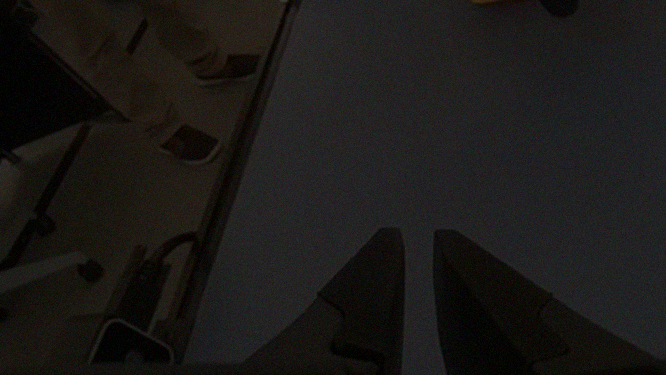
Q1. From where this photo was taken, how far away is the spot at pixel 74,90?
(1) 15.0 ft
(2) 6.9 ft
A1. (2) 6.9 ft

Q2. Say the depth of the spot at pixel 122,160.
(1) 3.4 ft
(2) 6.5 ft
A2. (2) 6.5 ft

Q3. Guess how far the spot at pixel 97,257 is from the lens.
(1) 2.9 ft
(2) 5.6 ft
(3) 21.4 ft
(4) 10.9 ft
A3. (2) 5.6 ft

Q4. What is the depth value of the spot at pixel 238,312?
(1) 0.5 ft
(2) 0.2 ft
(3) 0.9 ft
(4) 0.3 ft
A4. (3) 0.9 ft

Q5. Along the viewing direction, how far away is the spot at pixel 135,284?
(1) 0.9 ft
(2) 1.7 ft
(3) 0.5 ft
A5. (1) 0.9 ft

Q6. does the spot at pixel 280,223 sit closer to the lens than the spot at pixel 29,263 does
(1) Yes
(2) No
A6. (1) Yes

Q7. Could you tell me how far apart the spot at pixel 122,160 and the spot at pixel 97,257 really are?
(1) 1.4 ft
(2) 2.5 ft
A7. (1) 1.4 ft

